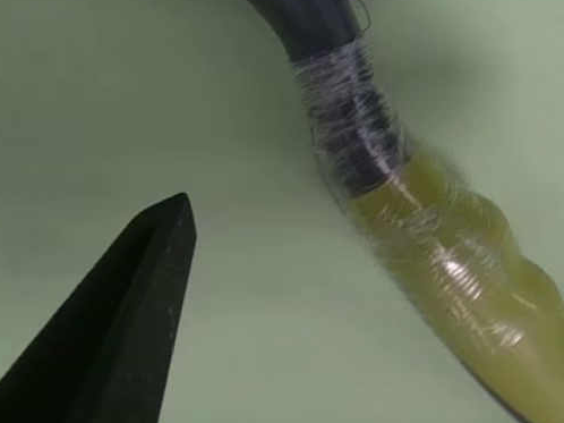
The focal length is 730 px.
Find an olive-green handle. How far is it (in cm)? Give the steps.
Position in the image: (481, 292)
Edges: (470, 370), (562, 299)
Size in pixels = sqrt((562 - 470)^2 + (370 - 299)^2) = 116 px
Real size ≈ 2.7 cm
Depth = focal length * real size / size in pixels = 730 * 2.7 / 116 = 17.0 cm
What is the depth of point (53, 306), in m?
0.180
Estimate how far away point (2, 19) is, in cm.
16.2
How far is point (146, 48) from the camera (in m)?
0.167
